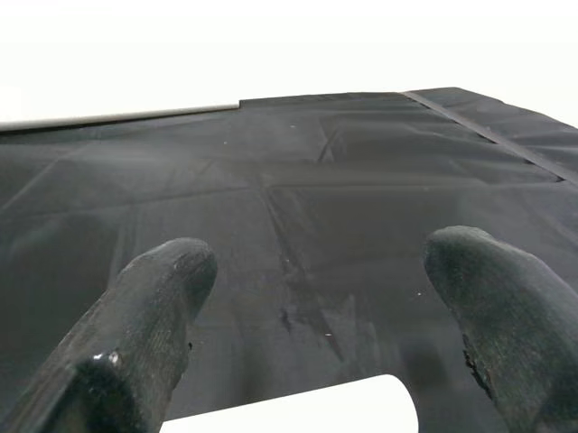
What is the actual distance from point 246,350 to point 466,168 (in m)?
0.255

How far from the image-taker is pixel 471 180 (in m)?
0.294

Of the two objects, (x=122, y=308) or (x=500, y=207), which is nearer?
(x=122, y=308)

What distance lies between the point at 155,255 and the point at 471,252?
0.072 m

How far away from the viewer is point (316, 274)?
204 millimetres

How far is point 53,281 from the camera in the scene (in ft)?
0.674

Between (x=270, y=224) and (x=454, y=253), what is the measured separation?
172 mm

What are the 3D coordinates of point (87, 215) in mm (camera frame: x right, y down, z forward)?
(-153, 2, 272)

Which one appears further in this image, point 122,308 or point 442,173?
point 442,173

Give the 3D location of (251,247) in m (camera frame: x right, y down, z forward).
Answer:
(-0.024, 0.022, 0.229)

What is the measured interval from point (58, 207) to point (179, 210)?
99 mm

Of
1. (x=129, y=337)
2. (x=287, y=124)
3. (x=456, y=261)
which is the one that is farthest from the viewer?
(x=287, y=124)

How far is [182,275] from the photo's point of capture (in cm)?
7.8

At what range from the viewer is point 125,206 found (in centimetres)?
28.5

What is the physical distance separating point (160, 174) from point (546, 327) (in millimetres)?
326

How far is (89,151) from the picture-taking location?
402mm

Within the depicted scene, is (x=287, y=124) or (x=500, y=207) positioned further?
(x=287, y=124)

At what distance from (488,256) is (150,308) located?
70mm

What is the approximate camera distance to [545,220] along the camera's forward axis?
0.235 metres

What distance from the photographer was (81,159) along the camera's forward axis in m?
0.382

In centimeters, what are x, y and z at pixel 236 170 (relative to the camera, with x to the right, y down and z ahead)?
(-4.9, -3.9, 33.4)

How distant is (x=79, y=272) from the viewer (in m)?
0.212

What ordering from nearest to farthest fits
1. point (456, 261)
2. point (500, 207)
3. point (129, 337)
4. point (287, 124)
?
point (129, 337) < point (456, 261) < point (500, 207) < point (287, 124)
